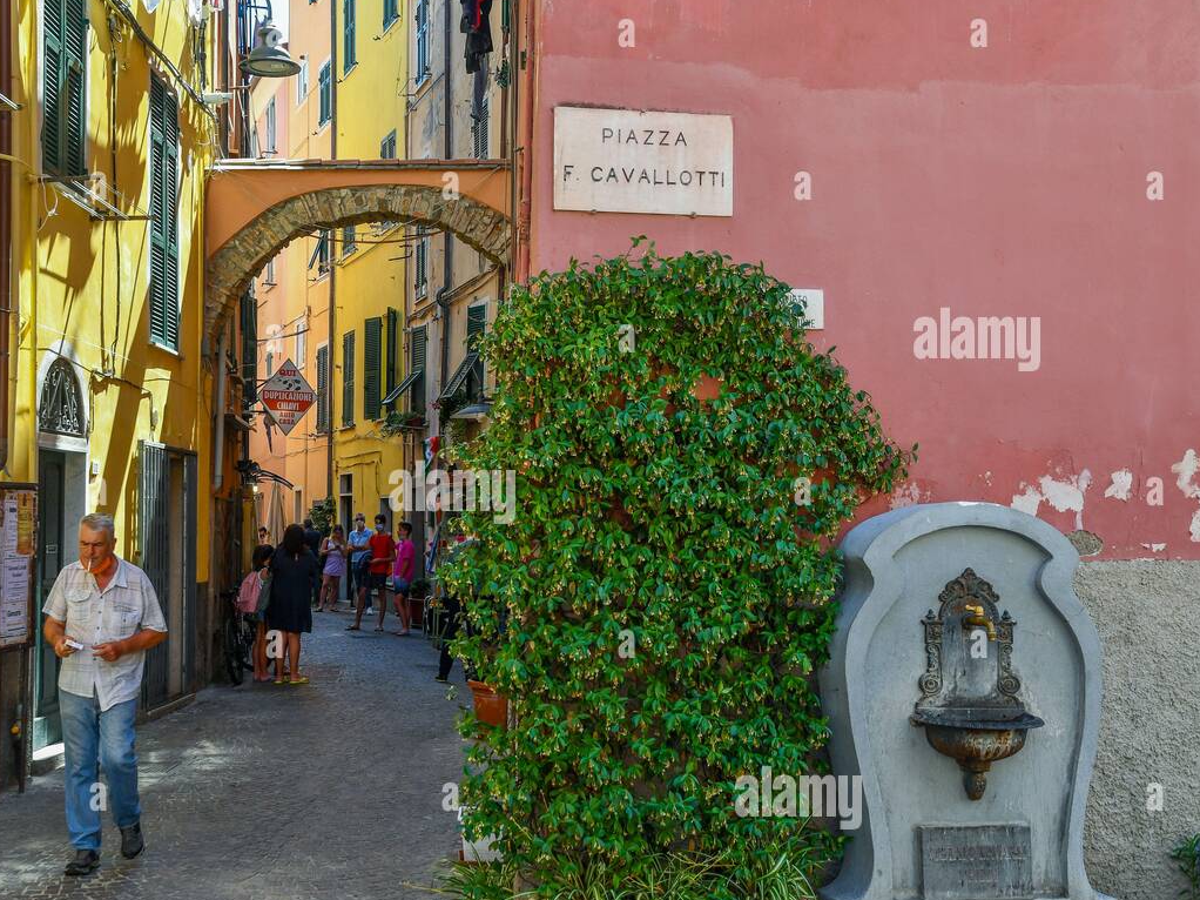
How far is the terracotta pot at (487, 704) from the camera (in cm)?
651.6
